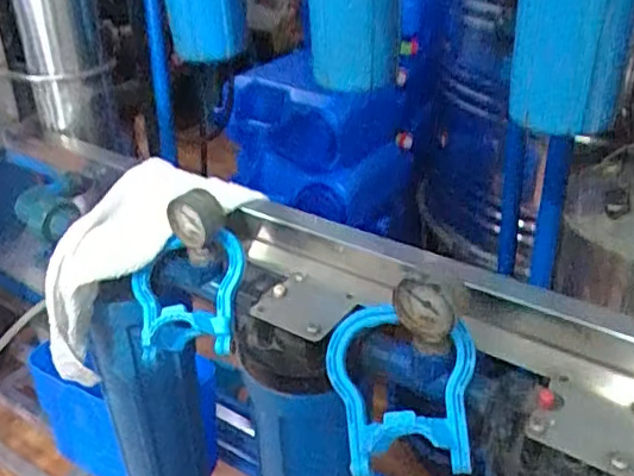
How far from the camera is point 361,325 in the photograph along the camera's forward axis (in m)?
0.561

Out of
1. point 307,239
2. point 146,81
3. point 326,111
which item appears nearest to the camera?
point 307,239

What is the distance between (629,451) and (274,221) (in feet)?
1.270

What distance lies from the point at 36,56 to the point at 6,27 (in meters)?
0.052

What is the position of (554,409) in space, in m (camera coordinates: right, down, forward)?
(0.173, 0.125, 0.485)

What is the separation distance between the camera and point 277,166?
156.6 cm

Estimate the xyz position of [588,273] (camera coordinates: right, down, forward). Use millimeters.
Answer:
(398, 51, 976)

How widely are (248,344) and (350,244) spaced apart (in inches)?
5.32

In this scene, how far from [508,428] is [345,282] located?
21.1 cm

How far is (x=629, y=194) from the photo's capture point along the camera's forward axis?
0.889 m

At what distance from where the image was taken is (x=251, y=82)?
5.010 ft

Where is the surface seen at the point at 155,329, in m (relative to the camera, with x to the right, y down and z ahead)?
(-0.155, 0.087, 0.636)

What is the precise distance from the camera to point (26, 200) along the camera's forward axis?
81.4cm

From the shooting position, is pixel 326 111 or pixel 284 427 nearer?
pixel 284 427

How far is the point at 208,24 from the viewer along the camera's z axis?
880 mm

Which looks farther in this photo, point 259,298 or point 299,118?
point 299,118

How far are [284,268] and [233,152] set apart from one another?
39.97 inches

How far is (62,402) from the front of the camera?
3.966ft

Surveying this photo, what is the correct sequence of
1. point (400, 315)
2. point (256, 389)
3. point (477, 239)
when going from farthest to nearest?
point (477, 239) → point (256, 389) → point (400, 315)

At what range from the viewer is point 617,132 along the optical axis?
106.7cm

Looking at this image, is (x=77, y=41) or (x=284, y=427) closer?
(x=284, y=427)

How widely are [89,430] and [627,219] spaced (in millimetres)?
953

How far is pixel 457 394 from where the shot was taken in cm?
51.4
